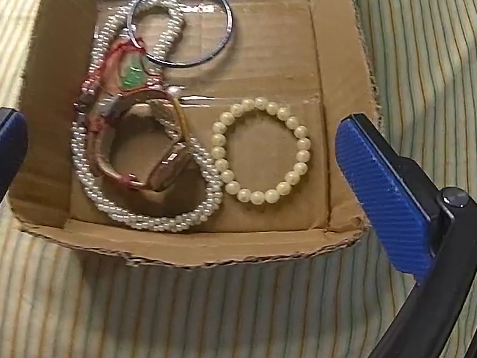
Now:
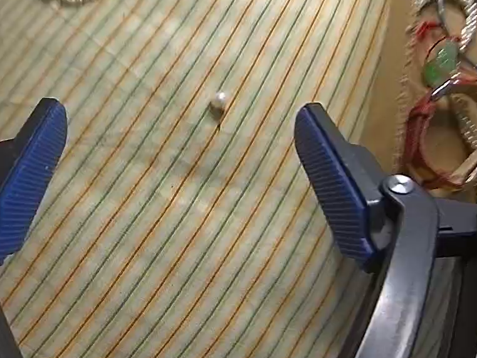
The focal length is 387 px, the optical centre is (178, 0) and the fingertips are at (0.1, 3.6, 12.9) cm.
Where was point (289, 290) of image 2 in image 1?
[48, 287]
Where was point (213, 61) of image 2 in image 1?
out of view
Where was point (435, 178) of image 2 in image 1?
[118, 183]
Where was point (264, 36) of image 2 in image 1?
out of view
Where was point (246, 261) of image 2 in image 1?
[11, 266]
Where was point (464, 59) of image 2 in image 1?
[162, 62]
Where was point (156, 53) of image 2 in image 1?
out of view
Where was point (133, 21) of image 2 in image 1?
out of view
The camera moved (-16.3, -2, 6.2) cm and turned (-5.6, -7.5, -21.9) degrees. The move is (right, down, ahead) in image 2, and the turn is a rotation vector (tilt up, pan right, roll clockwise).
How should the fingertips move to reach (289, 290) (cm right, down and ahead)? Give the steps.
Match in image 1: (48, 287)
Lens distortion: too large to triangulate
Depth ≈ 14.1 cm
Right of the camera ≈ 5.3 cm
Down from the camera ≈ 13.9 cm
Offset = (right, down, depth) − fingertips = (5.3, 13.9, 14.1) − (0.1, 3.6, 12.9) = (5.2, 10.3, 1.2) cm
Between the fingers? no
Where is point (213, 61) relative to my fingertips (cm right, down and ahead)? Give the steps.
Match in image 1: out of view, so can't triangulate
Depth ≈ 20.3 cm
Right of the camera = (x − centre x) × depth ÷ focal length = (213 − 178) × 20.3 ÷ 387 = 1.8 cm
Down from the camera = (y − centre y) × depth ÷ focal length = (61 − 0) × 20.3 ÷ 387 = 3.2 cm
Offset = (right, down, depth) − fingertips = (1.8, 3.2, 20.3) − (0.1, 3.6, 12.9) = (1.7, -0.4, 7.4) cm
Between the fingers? no
